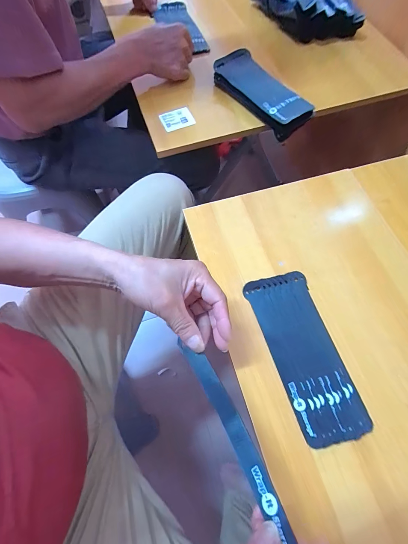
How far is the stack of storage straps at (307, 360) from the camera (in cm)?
31.7
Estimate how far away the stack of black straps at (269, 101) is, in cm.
48.9
